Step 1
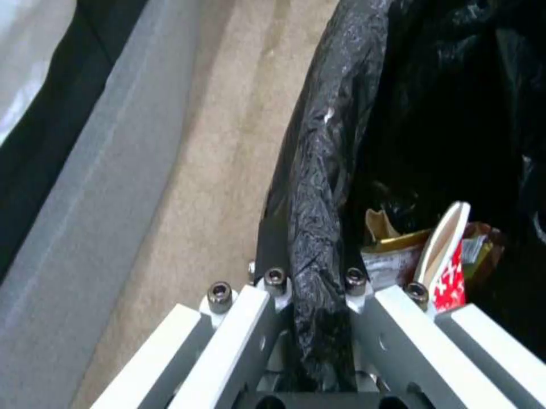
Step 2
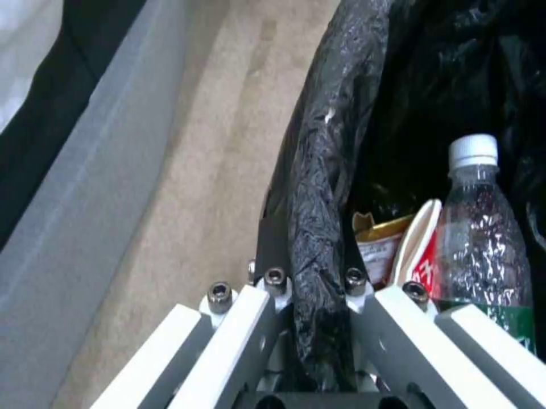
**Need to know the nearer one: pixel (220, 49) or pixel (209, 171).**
Pixel (209, 171) is closer to the camera.

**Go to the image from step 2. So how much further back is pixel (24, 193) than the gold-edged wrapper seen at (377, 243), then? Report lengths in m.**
It's 0.124 meters farther away.

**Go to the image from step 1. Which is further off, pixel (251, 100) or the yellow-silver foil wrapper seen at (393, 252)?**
I'd go with pixel (251, 100).

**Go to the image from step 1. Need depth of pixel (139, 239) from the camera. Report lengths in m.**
I'd estimate 0.512 meters.

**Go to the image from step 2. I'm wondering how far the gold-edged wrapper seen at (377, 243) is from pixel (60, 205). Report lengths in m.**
They're about 0.398 meters apart.

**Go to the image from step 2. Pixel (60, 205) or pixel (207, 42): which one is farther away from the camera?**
Pixel (207, 42) lies farther out.

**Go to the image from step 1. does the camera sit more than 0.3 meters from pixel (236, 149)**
yes

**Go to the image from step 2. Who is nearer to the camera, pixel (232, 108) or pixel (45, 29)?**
It looks like pixel (45, 29) is nearer.

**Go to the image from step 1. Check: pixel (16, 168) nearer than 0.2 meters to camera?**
no

